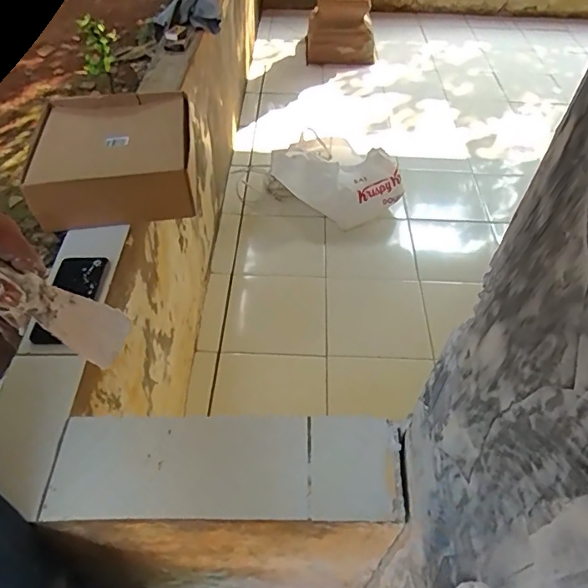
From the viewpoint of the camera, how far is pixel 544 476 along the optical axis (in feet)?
0.87

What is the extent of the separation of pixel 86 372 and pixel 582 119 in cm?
62.8

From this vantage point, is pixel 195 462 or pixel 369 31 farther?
pixel 369 31

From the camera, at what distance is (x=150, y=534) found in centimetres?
56.5

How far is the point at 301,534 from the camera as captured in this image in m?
0.57

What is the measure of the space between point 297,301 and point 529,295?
51.94 inches

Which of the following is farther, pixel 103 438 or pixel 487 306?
pixel 103 438

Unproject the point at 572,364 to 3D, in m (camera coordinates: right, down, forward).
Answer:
(0.142, 0.036, 0.242)

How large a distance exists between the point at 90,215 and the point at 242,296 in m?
0.94

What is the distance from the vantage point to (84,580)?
0.67m

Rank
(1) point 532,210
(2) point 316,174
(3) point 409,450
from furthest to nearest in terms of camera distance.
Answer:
(2) point 316,174 > (3) point 409,450 > (1) point 532,210

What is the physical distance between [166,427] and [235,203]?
1.29 m

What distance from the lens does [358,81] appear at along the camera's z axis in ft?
7.97

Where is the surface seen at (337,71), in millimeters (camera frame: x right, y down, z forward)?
(226, -1170, 2492)

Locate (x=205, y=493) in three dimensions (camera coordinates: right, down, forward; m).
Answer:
(-0.101, 0.226, 0.539)

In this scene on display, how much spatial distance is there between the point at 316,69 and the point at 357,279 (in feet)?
5.16

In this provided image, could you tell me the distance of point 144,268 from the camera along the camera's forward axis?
0.86 meters

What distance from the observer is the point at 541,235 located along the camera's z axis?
28.2cm

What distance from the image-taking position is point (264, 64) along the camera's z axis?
2.69m

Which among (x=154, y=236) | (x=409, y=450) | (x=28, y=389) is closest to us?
(x=409, y=450)

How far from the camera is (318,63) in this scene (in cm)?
255.3

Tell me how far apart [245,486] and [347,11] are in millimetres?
2568

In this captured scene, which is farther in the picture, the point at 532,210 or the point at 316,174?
the point at 316,174
